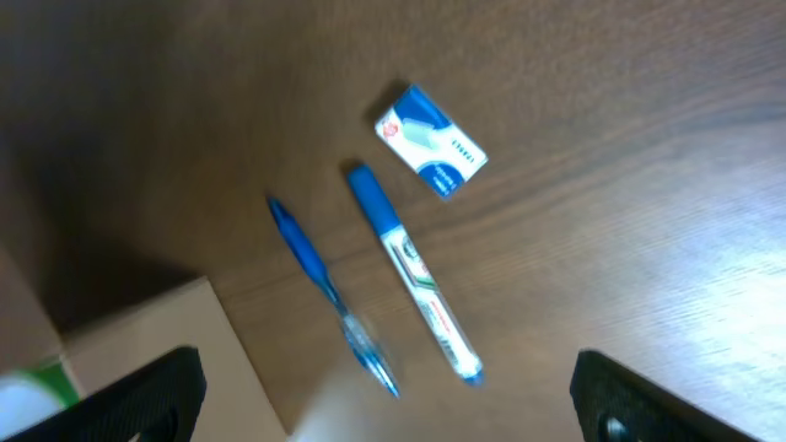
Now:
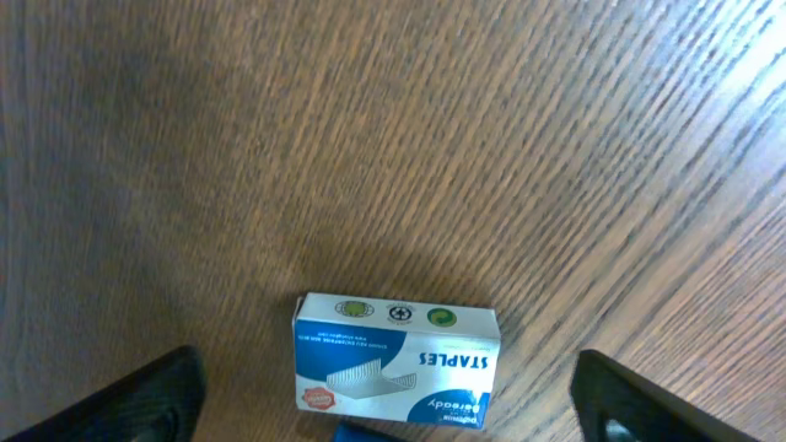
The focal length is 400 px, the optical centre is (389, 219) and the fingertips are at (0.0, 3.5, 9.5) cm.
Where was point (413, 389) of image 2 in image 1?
[435, 153]
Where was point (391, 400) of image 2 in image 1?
[420, 152]
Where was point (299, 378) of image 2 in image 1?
[391, 111]
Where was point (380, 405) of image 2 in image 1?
[413, 151]
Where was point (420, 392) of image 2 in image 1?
[437, 157]
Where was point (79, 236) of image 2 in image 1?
out of view
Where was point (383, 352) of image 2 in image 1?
[438, 123]
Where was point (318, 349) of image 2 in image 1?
[412, 102]
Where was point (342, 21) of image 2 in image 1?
out of view
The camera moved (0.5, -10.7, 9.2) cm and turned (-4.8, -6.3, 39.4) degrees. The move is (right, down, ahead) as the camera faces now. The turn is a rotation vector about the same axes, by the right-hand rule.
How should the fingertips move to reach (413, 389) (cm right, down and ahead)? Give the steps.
In image 1: (435, 153)
Lens distortion: small
Without the rotation = (435, 153) rotated by (4.8, 6.3, -39.4) degrees = (412, 90)
Disparity in y = 90 − 389 = -299 px
Pixels from centre = 90 − 219 = -129 px
Depth = (focal length × move down − pixels from centre × move ahead) / disparity = (400 × (-10.7) − (-129) × 9.2) / (-299) = (-4280 − (-1186.8)) / (-299) = -3093.2 / (-299) = 10.3 cm
Right of the camera = (x − centre x) × depth / focal length = (413 − 389) × 10.3 / 400 = 0.6 cm
Down from the camera = (y − centre y) × depth / focal length = (389 − 219) × 10.3 / 400 = 4.4 cm
From the fingertips = (right, down, depth) − fingertips = (0.6, 4.4, 10.3) − (0.0, 3.5, 9.5) = (0.6, 0.9, 0.8) cm
Between the fingers? maybe
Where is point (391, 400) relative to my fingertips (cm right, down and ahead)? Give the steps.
In image 1: (420, 152)
Lens distortion: small
Without the rotation = (420, 152) rotated by (4.8, 6.3, -39.4) degrees = (400, 100)
Disparity in y = 100 − 400 = -300 px
Pixels from centre = 100 − 219 = -119 px
Depth = (focal length × move down − pixels from centre × move ahead) / disparity = (400 × (-10.7) − (-119) × 9.2) / (-300) = (-4280 − (-1094.8)) / (-300) = -3185.2 / (-300) = 10.6 cm
Right of the camera = (x − centre x) × depth / focal length = (391 − 389) × 10.6 / 400 = 0.1 cm
Down from the camera = (y − centre y) × depth / focal length = (400 − 219) × 10.6 / 400 = 4.8 cm
From the fingertips = (right, down, depth) − fingertips = (0.1, 4.8, 10.6) − (0.0, 3.5, 9.5) = (0.1, 1.3, 1.1) cm
Between the fingers? maybe
